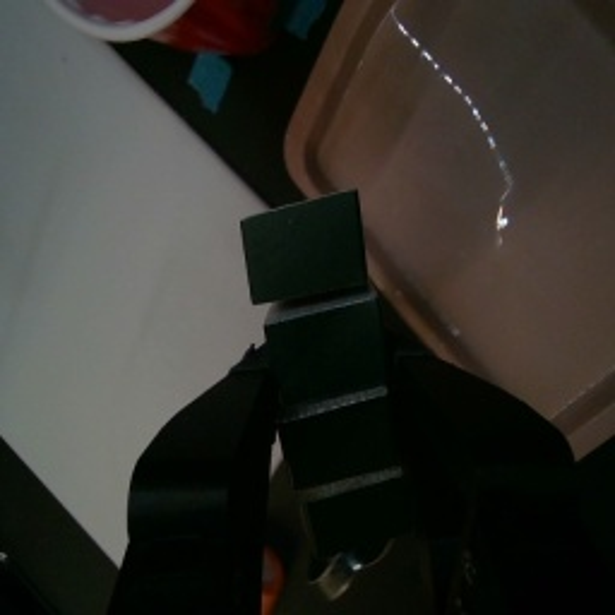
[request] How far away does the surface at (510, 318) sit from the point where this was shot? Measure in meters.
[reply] The camera is 0.214 meters from the surface at (510, 318).
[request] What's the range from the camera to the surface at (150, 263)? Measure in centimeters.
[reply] That's 27.5 centimeters.
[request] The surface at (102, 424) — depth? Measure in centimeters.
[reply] The camera is 31.5 centimeters from the surface at (102, 424).
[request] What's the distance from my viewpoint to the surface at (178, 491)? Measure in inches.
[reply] About 2.8 inches.
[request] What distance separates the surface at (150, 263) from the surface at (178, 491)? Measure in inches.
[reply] Close to 9.1 inches.
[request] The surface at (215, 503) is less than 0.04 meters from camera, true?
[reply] no
